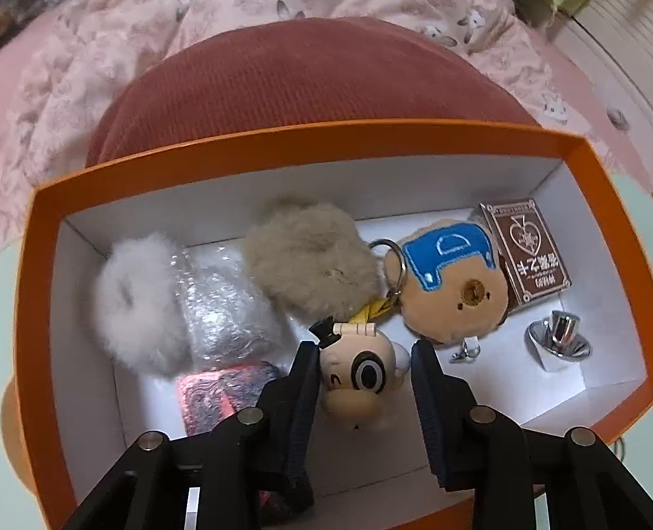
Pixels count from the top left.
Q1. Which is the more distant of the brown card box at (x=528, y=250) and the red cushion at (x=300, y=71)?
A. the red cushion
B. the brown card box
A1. A

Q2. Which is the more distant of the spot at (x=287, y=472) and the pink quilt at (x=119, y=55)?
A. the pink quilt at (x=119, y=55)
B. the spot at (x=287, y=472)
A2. A

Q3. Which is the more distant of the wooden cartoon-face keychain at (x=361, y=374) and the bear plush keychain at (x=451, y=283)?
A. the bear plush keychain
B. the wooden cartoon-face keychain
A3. A

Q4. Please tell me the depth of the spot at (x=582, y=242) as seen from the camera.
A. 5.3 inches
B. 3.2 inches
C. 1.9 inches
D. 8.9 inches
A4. A

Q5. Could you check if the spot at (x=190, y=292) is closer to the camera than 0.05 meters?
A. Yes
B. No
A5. B

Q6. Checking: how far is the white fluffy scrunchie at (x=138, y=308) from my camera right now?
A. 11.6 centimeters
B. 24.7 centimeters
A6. A

